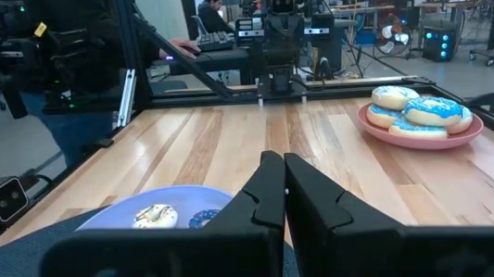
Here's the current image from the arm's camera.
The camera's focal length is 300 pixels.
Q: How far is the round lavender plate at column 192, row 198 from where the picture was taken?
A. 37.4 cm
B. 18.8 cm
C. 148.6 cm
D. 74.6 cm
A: A
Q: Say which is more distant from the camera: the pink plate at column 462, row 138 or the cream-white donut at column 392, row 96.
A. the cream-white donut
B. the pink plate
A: A
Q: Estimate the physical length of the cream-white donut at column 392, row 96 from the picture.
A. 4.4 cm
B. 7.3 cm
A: B
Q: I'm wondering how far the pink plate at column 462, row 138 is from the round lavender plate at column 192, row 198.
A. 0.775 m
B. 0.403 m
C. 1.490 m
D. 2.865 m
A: B
